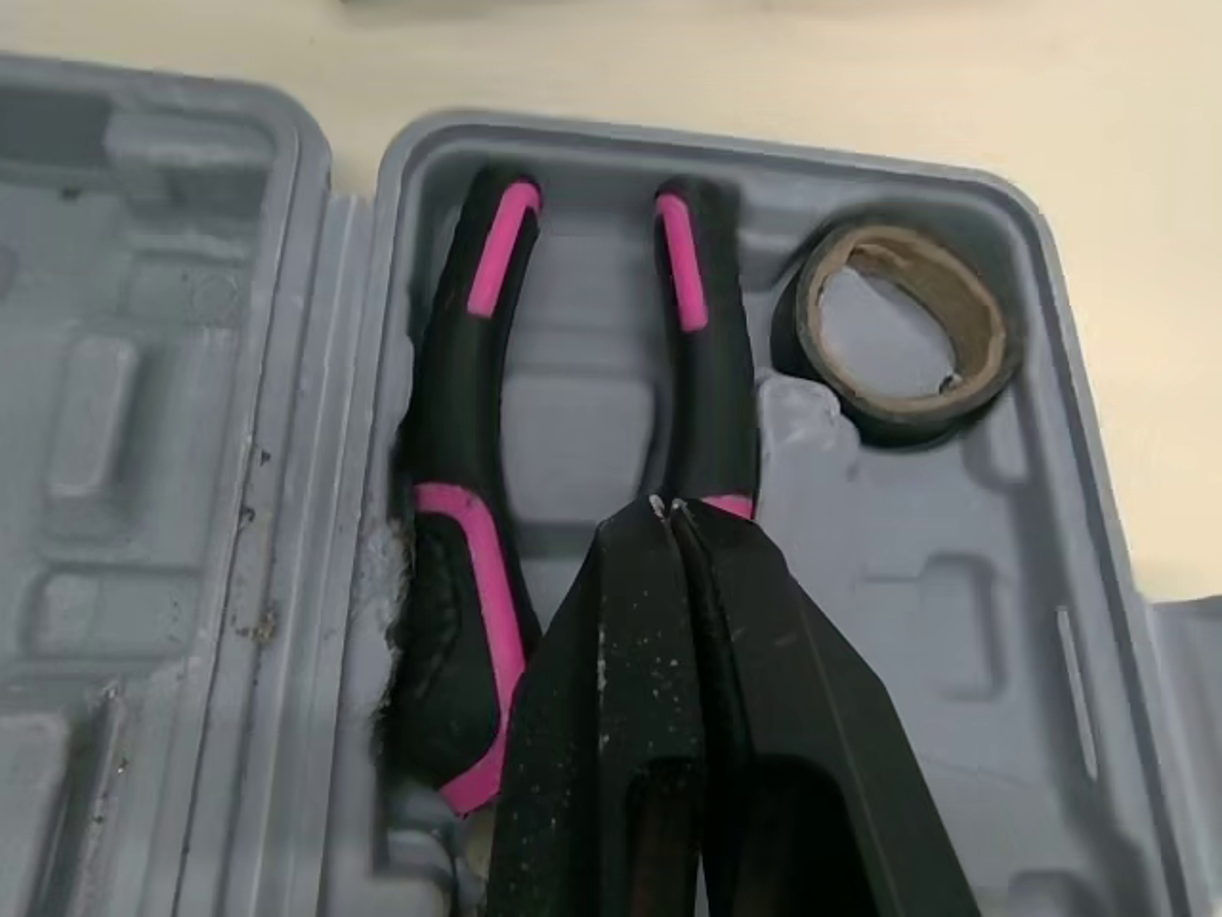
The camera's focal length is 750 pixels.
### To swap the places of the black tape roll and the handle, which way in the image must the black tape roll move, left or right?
Left

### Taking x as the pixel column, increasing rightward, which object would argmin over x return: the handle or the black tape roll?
The handle

